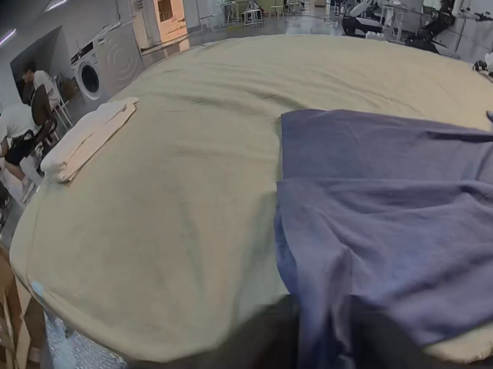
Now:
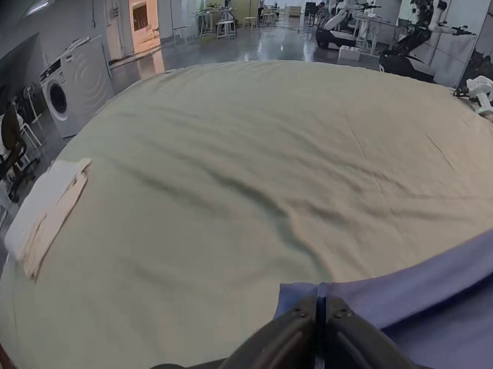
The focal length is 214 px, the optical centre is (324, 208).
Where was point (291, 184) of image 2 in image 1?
[320, 97]
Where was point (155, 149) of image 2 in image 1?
[202, 84]
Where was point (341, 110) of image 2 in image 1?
[363, 63]
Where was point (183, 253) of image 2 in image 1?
[225, 133]
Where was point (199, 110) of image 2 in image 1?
[239, 62]
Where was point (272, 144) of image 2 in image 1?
[304, 78]
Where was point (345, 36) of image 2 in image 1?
[371, 23]
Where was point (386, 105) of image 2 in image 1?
[404, 64]
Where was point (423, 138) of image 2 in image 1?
[437, 87]
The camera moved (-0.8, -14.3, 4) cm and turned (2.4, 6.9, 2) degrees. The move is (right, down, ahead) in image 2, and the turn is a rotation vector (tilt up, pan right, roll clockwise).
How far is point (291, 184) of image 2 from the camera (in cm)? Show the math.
In image 1: (320, 97)
Lens distortion: too large to triangulate
Depth ≈ 30.7 cm
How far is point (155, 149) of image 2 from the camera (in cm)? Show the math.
In image 1: (202, 84)
Lens distortion: too large to triangulate
Depth ≈ 32.3 cm
